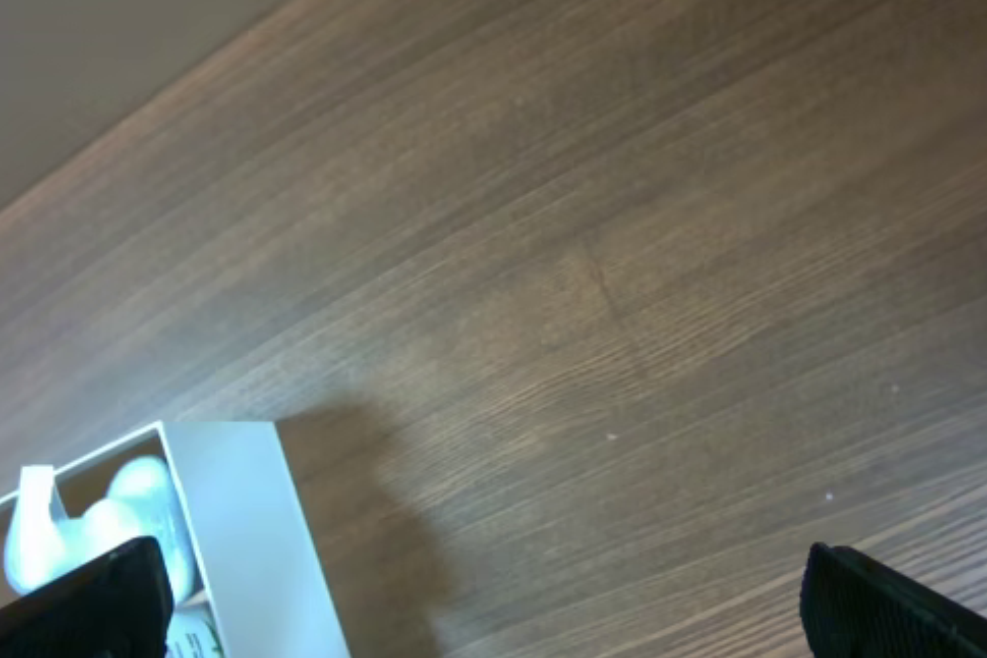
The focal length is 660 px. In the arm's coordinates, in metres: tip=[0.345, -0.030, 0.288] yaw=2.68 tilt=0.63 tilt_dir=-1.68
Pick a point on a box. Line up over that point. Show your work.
Box: at (261, 575)
Spot straight below the gripper: (633, 469)
Error right in the image ≈ -0.206 m
Error up in the image ≈ -0.060 m
Image right, in the arm's axes = (cos(yaw), sin(yaw)) = (cos(2.68), sin(2.68)) = (-0.895, 0.445)
Image up, in the arm's axes = (-sin(yaw), cos(yaw)) = (-0.445, -0.895)
Move = error right · image right + error up · image up = -0.206 · (-0.895, 0.445) + (-0.060) · (-0.445, -0.895) = (0.211, -0.038) m
Target = tip + move = (0.345, -0.030) + (0.211, -0.038) = (0.556, -0.068) m
Distance to move = √(0.211² + (-0.038)²) = 0.214 m
Lined up before moving (within 0.02 m)? 0.214 ≥ 0.02, so no
